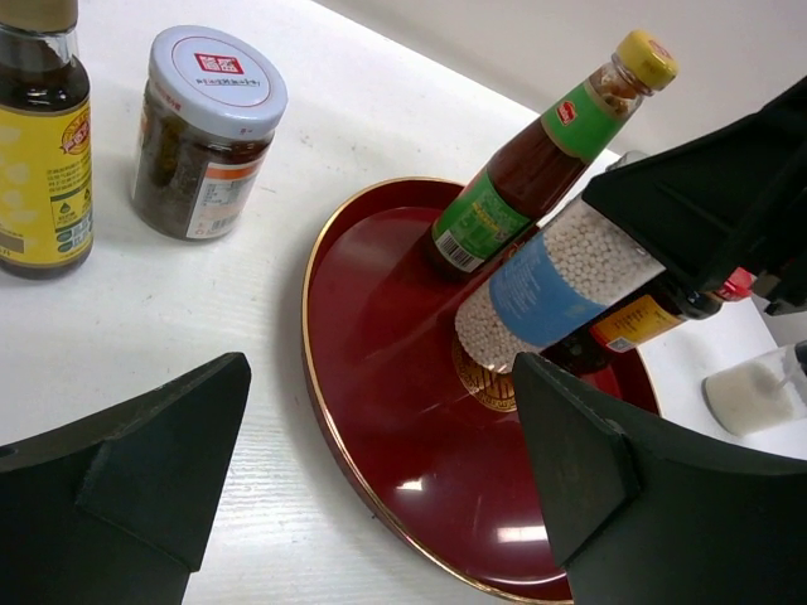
**I need to know whether the silver-capped bottle at column 555, row 284 is less than 21 centimetres from the hand's fingertips. Answer yes or no.**
Yes

